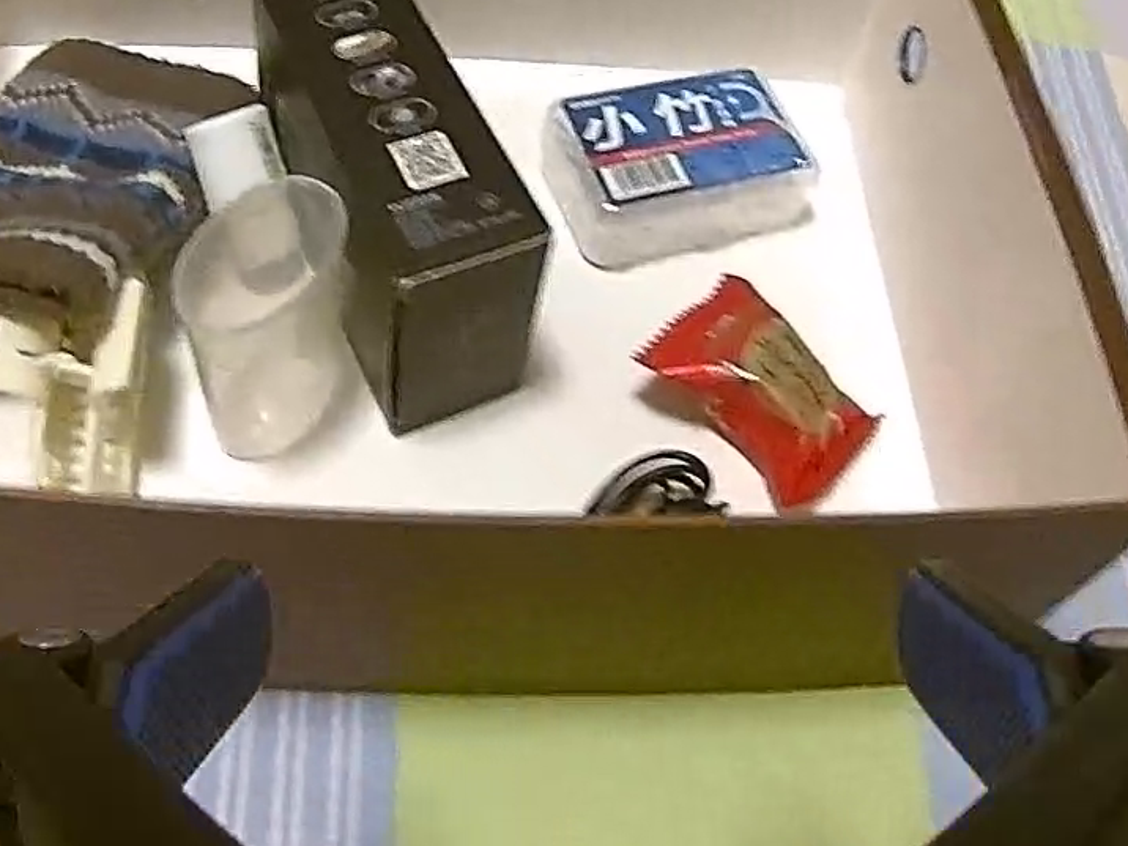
Question: If the photo is revealed on screen with an upward wipe, which of the red snack packet seen at x=760, y=389 or the blue-label pack shows up first?
Answer: the red snack packet

Question: Scrolling through this picture from its upper end, which of the red snack packet seen at x=760, y=389 or the knitted sock seen at x=51, y=208 do you come across first?
Answer: the knitted sock

Question: If the knitted sock seen at x=51, y=208 were in the middle of the frame, which direction, left or right, would the camera turn to put the red snack packet seen at x=760, y=389 there instead?
Answer: right

Question: If the robot pushed the knitted sock seen at x=51, y=208 sideways toward the red snack packet seen at x=760, y=389, would it push to the right or left, as seen by the camera?
Answer: right

Question: Sharing only one half of the picture, left or right, which half would mostly show the box seen at x=366, y=586?
Answer: left

